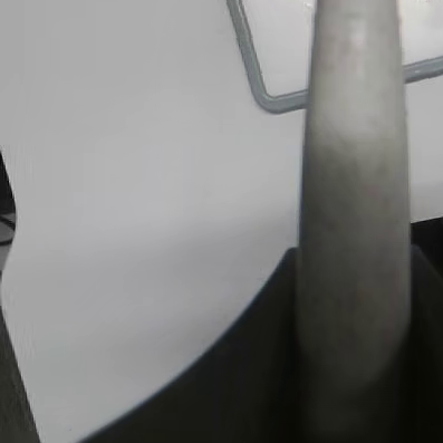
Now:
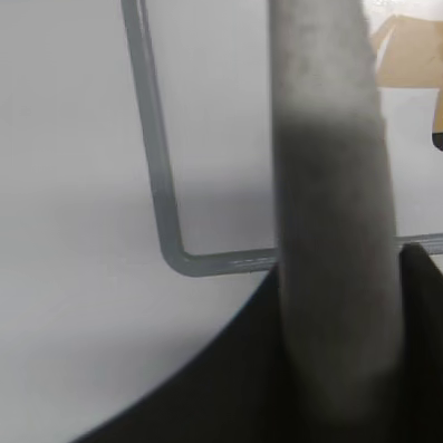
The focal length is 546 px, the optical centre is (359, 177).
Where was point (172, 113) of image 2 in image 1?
out of view
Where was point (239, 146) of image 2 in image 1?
[294, 14]
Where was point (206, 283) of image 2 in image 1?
[283, 117]
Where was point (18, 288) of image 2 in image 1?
[158, 136]
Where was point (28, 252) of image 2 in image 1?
[163, 110]
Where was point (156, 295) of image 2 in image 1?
[251, 129]
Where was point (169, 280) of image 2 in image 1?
[258, 117]
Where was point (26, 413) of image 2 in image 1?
[172, 226]
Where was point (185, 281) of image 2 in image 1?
[269, 117]
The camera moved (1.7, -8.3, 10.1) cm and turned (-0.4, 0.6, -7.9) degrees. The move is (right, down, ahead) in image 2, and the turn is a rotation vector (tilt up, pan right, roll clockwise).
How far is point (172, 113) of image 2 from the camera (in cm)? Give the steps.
Match in image 1: out of view, so can't triangulate
Depth ≈ 19.4 cm
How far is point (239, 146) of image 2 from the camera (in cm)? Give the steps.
Match in image 1: (294, 14)
Lens distortion: small
With the camera's turn undone = (294, 14) rotated by (0.4, -0.6, 7.9) degrees = (311, 2)
Parallax in y = 2 − 146 = -144 px
Pixels from centre = 2 − 177 = -175 px
Depth = (focal length × move down − pixels from centre × move ahead) ÷ parallax = (546 × (-8.3) − (-175) × 10.1) ÷ (-144) = (-4531.8 − (-1767.5)) ÷ (-144) = -2764.3 ÷ (-144) = 19.2 cm
